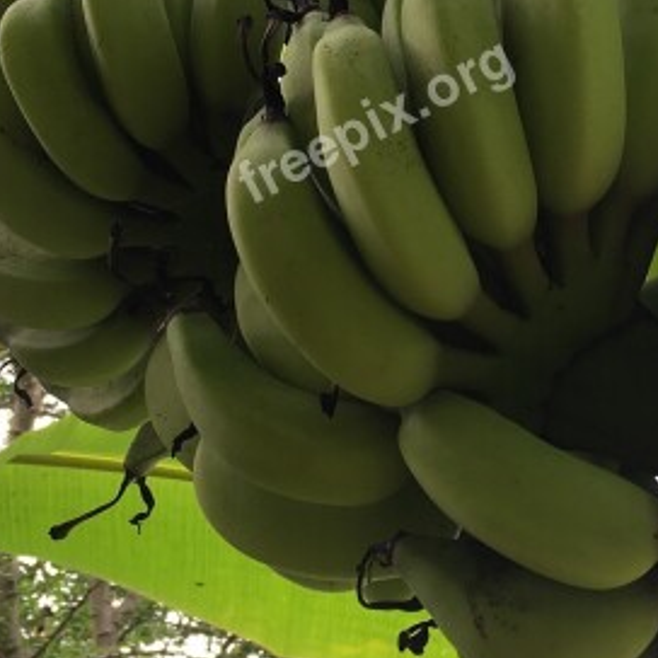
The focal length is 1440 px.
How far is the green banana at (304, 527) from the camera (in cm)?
72.3
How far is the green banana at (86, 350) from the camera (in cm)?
87.8
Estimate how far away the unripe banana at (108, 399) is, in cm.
96.5
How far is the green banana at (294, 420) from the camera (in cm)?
67.1
